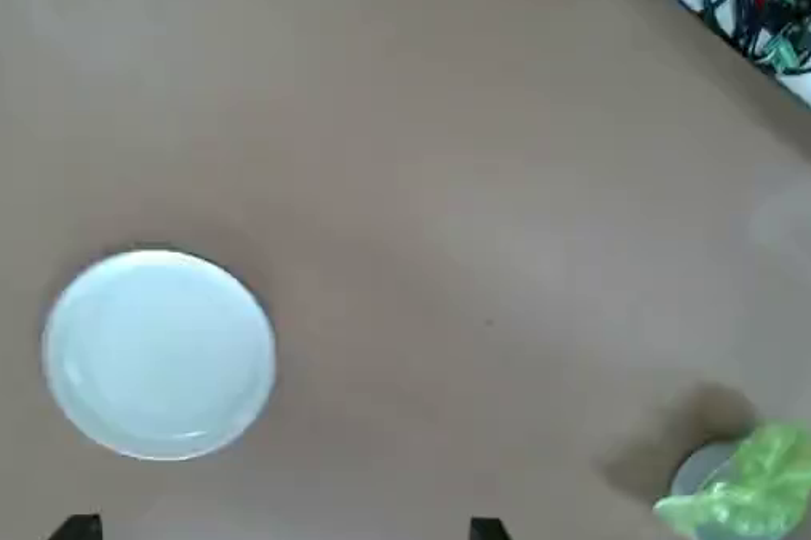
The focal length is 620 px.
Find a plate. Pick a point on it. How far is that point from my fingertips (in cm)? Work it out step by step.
Where the fingertips would meet: at (289, 526), depth ≈ 15.6 cm
Plate: at (157, 344), depth ≈ 52.6 cm
Forward = object depth - fingertip depth = 52.6 - 15.6 = 37.0 cm
Right of the fingertips ≈ -13.2 cm
Down from the fingertips ≈ -3.4 cm
Straight-line distance = sqrt(forward^2 + right^2 + down^2) = sqrt(37.0^2 + (-13.2)^2 + (-3.4)^2) = 39.4 cm
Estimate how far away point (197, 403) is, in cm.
54.6
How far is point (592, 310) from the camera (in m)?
0.56
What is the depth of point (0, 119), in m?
0.47
